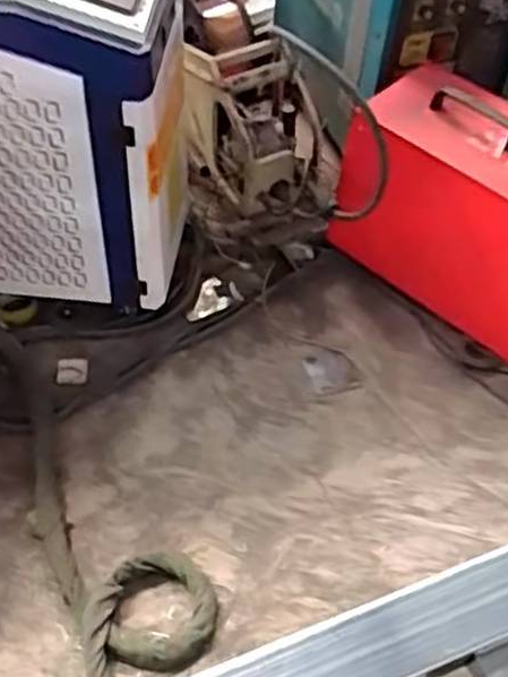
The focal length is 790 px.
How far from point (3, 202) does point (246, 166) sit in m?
0.564

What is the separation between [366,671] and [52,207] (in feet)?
4.104

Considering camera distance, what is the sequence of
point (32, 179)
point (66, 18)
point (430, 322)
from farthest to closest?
point (430, 322) → point (32, 179) → point (66, 18)

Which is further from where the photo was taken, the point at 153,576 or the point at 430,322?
the point at 430,322

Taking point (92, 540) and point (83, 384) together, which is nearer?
point (92, 540)

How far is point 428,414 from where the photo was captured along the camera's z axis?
166.6cm

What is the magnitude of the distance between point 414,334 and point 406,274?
135mm

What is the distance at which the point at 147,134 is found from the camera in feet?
4.629

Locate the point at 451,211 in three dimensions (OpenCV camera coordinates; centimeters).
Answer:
(39.5, -24.8, 170.3)

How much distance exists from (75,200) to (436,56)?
882mm

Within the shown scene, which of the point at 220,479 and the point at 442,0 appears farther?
the point at 442,0

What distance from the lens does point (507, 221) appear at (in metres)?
1.606

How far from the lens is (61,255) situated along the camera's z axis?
161.3cm

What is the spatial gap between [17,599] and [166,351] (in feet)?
2.103

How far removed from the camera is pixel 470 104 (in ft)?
5.697

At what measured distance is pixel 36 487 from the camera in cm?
147.1

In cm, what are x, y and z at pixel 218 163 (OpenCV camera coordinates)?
(-8.9, -39.5, 190.2)

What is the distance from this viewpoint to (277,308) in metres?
1.878

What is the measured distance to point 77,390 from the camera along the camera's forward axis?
1656mm

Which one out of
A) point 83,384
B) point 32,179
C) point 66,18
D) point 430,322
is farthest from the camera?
point 430,322

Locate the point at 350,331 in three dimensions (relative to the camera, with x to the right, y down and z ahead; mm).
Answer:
(214, -8, 1856)

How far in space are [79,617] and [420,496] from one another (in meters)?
0.686

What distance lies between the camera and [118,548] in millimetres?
1409
